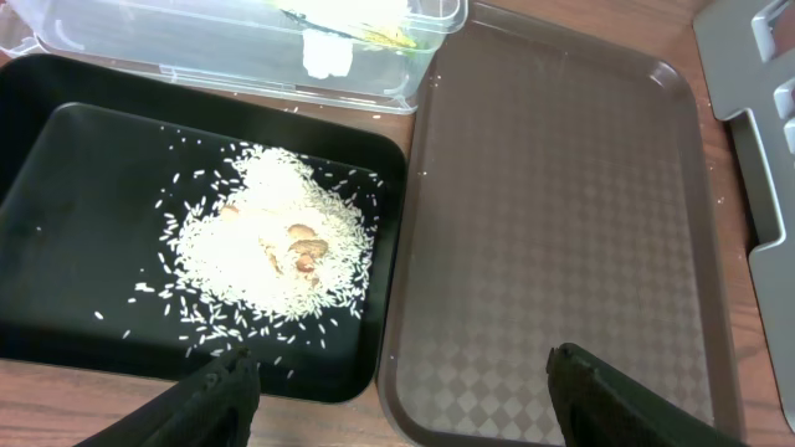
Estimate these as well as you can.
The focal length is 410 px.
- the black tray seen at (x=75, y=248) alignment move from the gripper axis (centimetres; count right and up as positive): [-21.6, -5.9]
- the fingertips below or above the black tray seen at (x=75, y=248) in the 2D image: below
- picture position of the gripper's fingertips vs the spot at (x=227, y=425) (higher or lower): higher
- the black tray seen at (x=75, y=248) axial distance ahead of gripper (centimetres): 15.9
